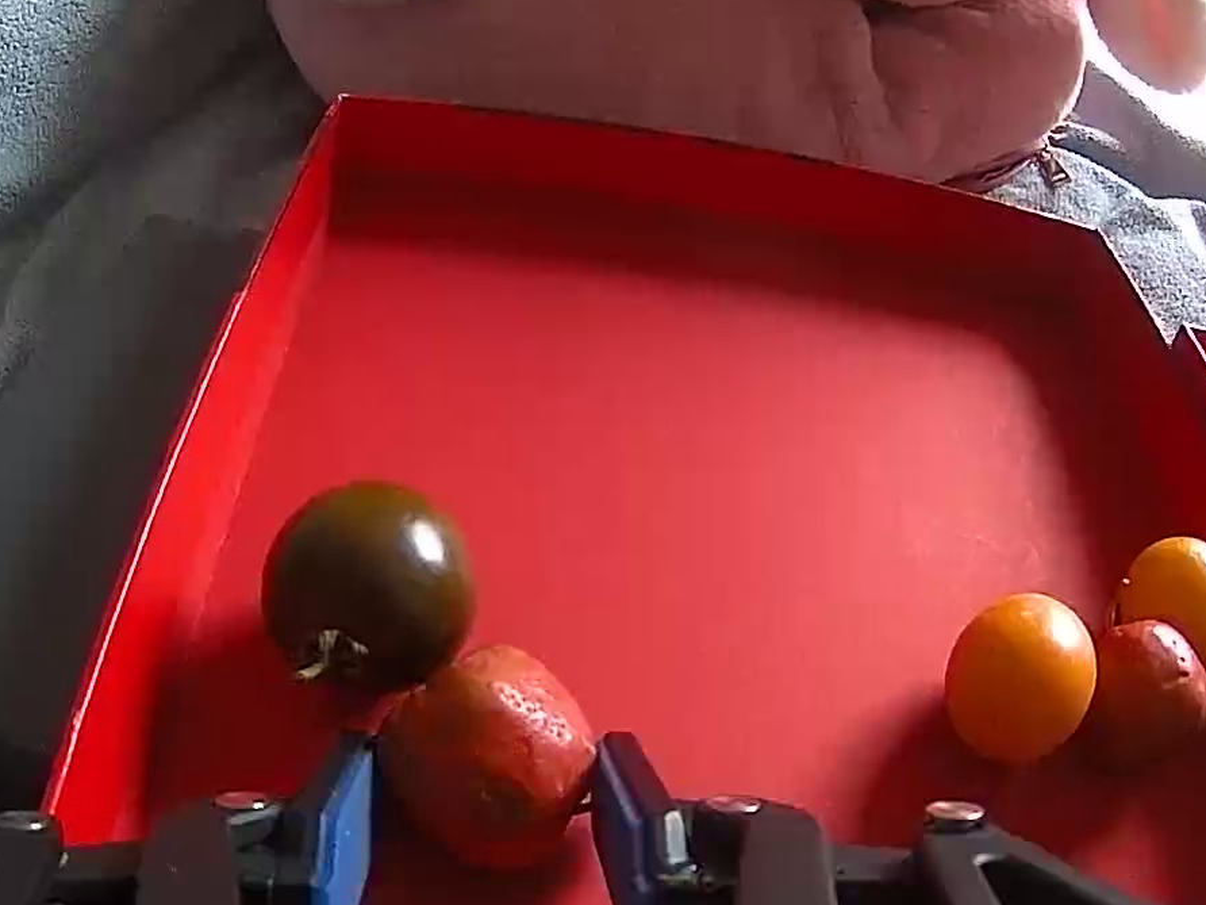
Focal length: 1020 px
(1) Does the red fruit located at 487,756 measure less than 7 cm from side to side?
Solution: yes
